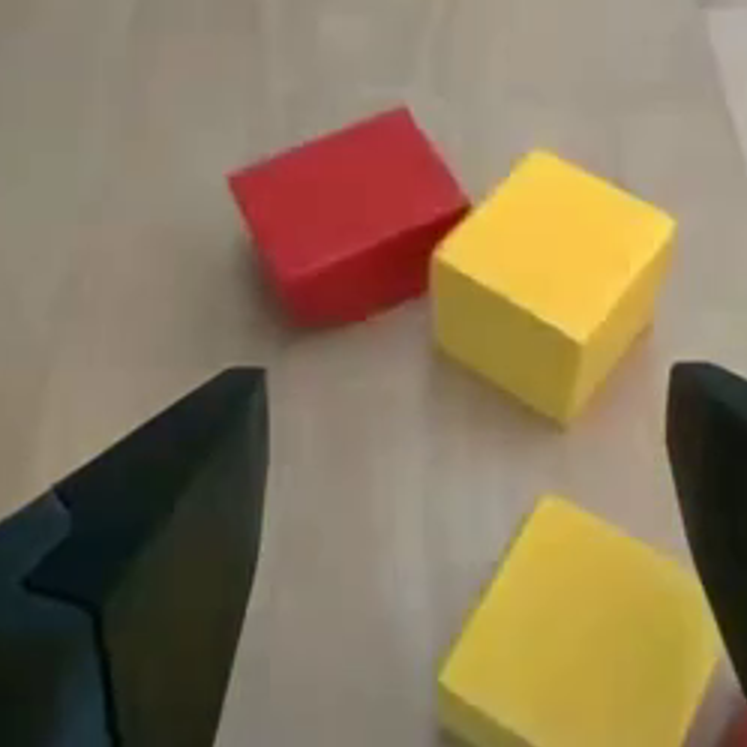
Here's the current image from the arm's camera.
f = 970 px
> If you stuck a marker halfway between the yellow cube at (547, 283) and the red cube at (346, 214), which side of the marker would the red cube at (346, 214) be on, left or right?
Left
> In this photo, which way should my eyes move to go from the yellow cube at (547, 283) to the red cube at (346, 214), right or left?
Left
